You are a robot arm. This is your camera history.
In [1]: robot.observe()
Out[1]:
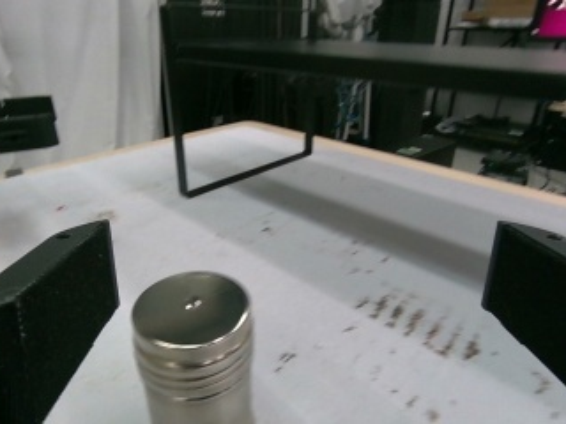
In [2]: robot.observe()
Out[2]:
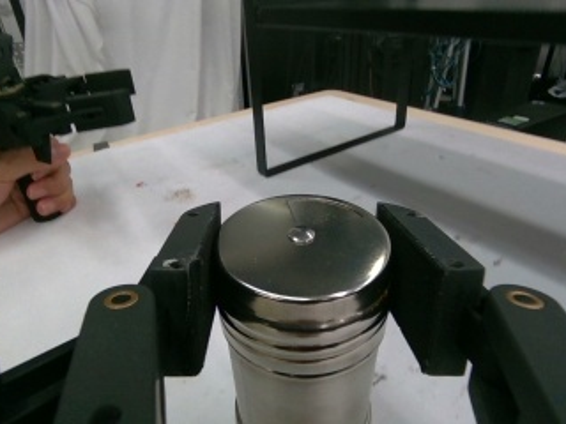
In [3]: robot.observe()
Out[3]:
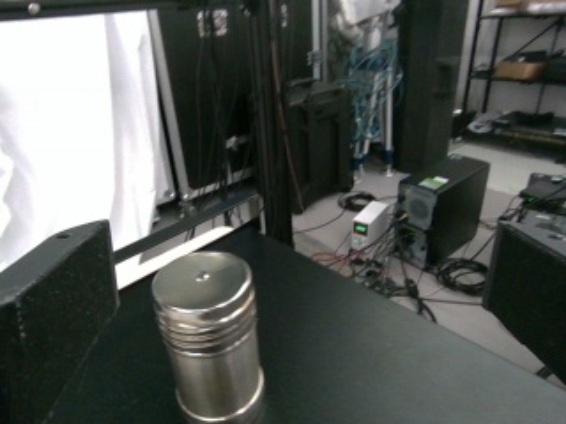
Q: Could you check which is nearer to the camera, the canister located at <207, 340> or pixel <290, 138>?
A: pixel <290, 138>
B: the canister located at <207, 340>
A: B
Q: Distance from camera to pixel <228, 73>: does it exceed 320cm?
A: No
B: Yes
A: A
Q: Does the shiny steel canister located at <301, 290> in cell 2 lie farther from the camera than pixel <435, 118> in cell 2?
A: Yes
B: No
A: B
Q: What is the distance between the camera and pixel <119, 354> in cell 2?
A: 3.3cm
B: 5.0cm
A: B
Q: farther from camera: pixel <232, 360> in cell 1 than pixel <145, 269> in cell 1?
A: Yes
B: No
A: B
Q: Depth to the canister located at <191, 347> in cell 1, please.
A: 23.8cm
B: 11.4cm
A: B
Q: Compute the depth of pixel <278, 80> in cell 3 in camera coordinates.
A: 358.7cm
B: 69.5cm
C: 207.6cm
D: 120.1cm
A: D
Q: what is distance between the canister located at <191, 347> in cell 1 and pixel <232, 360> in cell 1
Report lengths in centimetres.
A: 1.6cm
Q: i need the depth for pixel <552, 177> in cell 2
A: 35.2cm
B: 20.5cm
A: A
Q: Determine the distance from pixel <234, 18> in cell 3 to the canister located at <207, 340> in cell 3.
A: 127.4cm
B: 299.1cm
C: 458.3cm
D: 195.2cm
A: D
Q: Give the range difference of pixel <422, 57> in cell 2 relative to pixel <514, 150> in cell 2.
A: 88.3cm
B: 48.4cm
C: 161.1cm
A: C
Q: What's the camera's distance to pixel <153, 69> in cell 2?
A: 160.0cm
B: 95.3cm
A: A
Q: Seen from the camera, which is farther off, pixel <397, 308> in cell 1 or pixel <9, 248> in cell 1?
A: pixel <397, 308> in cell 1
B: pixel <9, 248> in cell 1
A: B
